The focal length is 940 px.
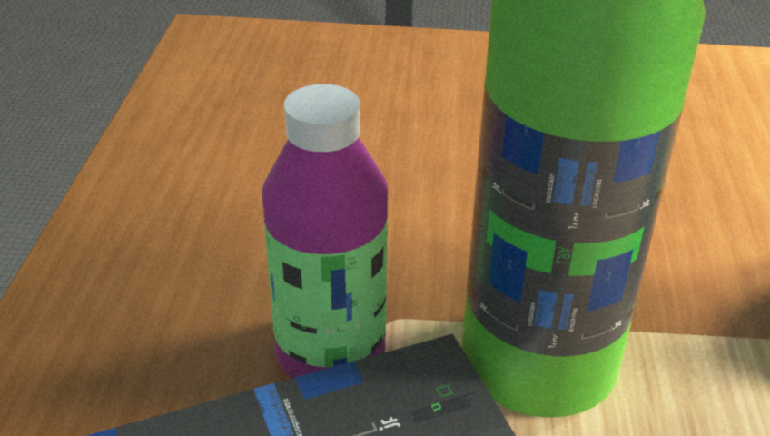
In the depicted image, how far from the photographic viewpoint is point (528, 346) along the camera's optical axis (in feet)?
1.32

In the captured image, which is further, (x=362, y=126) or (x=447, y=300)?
(x=362, y=126)

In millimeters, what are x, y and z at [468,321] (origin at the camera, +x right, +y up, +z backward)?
(38, -47, -431)

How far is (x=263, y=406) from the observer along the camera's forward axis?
401 millimetres

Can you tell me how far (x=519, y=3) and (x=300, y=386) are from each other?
0.622 ft

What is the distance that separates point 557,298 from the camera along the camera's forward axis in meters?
0.38

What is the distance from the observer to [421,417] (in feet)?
1.30

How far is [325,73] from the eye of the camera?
0.67 meters

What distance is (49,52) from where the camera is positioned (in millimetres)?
2189

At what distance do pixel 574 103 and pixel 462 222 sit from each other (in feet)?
0.71

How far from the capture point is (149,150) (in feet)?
1.95

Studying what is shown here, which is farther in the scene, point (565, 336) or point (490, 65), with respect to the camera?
point (565, 336)

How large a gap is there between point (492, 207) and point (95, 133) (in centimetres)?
167.8

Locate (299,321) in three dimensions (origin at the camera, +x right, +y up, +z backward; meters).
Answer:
(-0.038, -0.045, -0.416)

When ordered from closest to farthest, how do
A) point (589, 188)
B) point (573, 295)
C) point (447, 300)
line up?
point (589, 188) < point (573, 295) < point (447, 300)

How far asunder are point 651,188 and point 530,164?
1.94 inches

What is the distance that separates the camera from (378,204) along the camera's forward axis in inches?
15.34

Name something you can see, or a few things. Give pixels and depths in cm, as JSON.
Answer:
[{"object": "bottle", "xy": [325, 235], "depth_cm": 38.2}]
